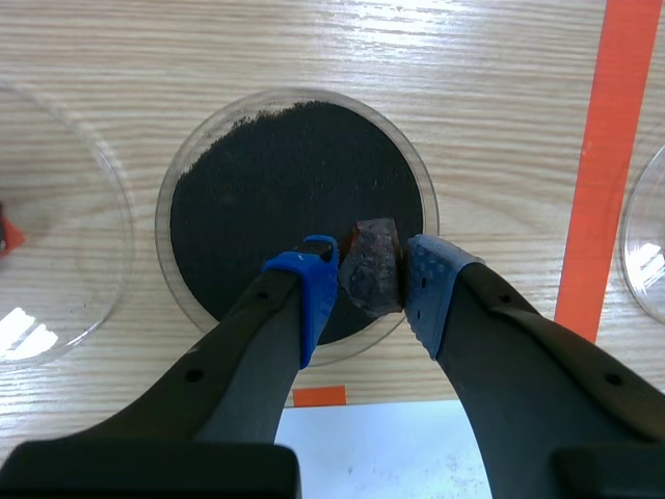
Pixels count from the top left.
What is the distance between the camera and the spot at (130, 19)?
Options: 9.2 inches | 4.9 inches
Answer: 4.9 inches
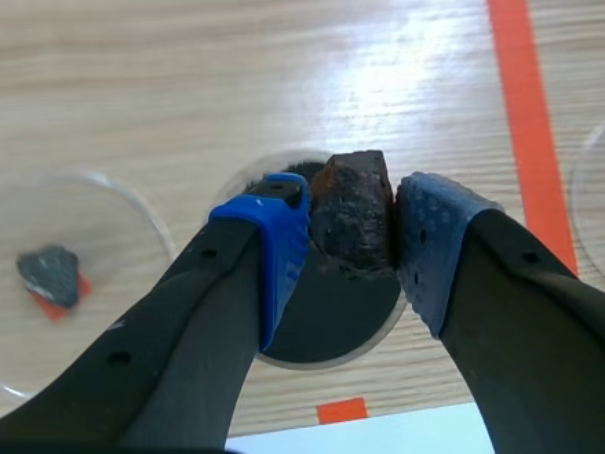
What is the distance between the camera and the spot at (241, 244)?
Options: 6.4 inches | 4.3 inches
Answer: 4.3 inches
